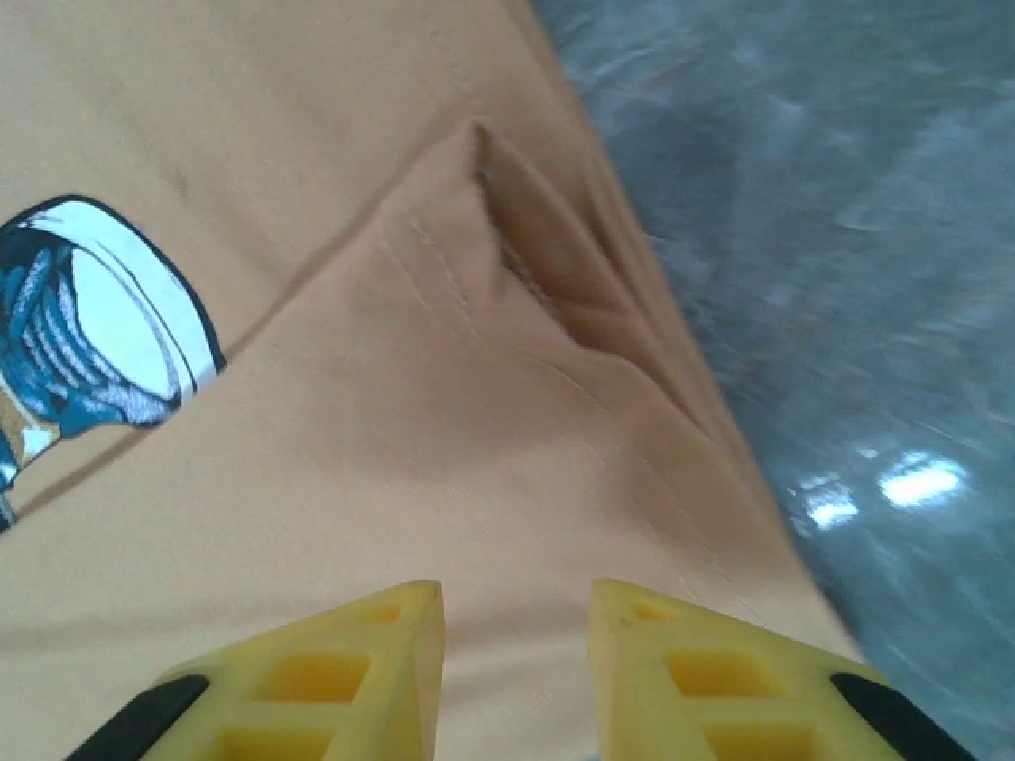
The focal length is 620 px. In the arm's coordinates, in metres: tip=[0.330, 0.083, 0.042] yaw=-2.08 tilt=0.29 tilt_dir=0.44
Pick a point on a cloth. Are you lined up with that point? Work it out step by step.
Cloth: at (398, 398)
Going straight down, the gripper lands at: (549, 519)
Error right in the image ≈ -0.029 m
Error up in the image ≈ 0.023 m
Image right, in the arm's axes = (cos(yaw), sin(yaw)) = (cos(-2.08), sin(-2.08)) = (-0.487, -0.873)
Image up, in the arm's axes = (-sin(yaw), cos(yaw)) = (0.873, -0.487)
Move = error right * image right + error up * image up = -0.029 * (-0.487, -0.873) + 0.023 * (0.873, -0.487) = (0.034, 0.014) m
Goal = tip + move = (0.330, 0.083) + (0.034, 0.014) = (0.364, 0.097) m
Distance to move = sqrt(0.034^2 + 0.014^2) = 0.037 m
Lined up (within 0.02 m)? 0.037 >= 0.02, so no
